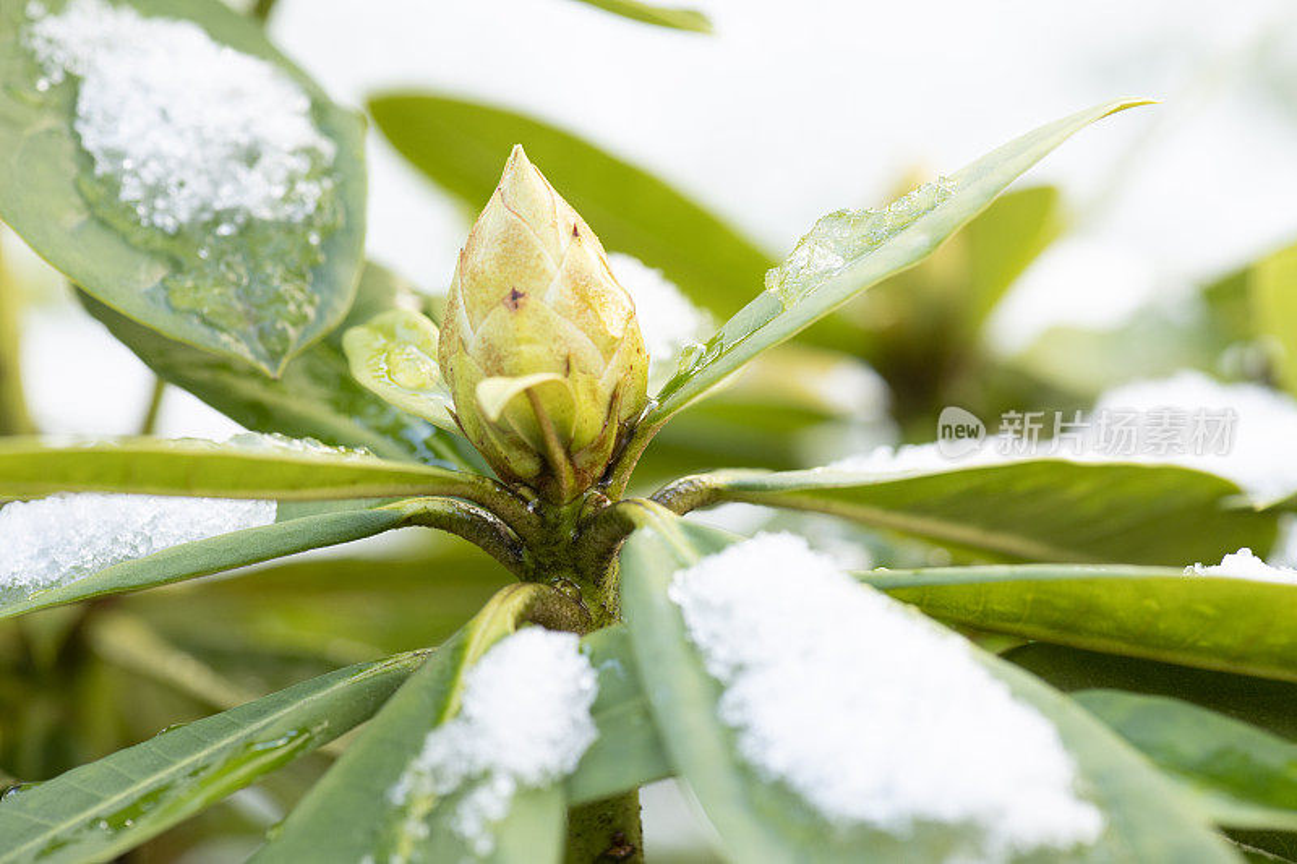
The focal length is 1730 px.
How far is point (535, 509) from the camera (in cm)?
15.7
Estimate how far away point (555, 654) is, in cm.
13.9
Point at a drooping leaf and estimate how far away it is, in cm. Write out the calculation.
Position in the image: (1020, 508)
Opposite edges: (670, 488), (1273, 522)
Size in the image = sqrt((1273 - 670)^2 + (522 - 488)^2) = 604 px
Actual size ≈ 6.2 cm
Distance = focal length * actual size / size in the image = 1730 * 6.2 / 604 = 17.8 cm
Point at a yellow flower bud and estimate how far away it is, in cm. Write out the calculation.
Position in the image: (542, 339)
Opposite edges: (516, 148), (565, 501)
Size in the image = sqrt((565 - 516)^2 + (501 - 148)^2) = 356 px
Actual size ≈ 3.1 cm
Distance = focal length * actual size / size in the image = 1730 * 3.1 / 356 = 15.1 cm
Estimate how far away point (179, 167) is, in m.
0.178
